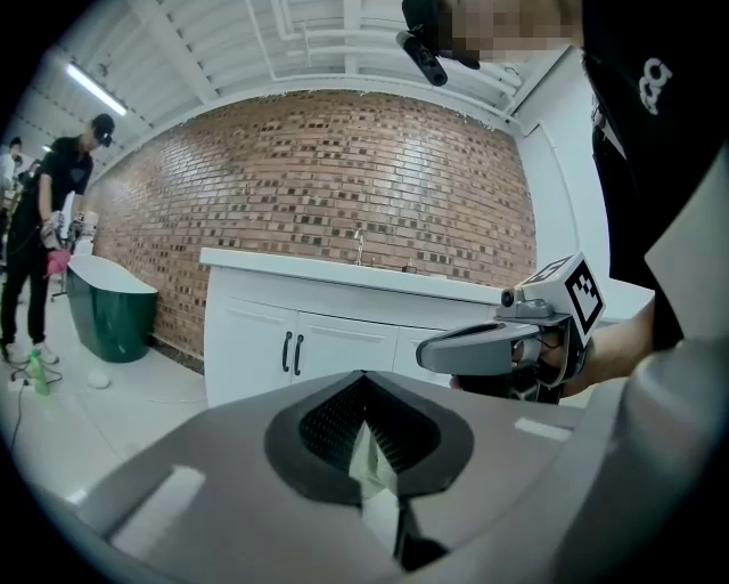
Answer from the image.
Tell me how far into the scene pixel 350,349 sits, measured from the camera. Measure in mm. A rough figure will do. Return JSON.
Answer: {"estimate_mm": 474}
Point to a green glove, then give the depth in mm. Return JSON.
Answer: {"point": null, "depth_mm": null}
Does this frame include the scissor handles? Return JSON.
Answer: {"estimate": false}
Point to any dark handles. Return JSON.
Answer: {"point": [285, 353]}
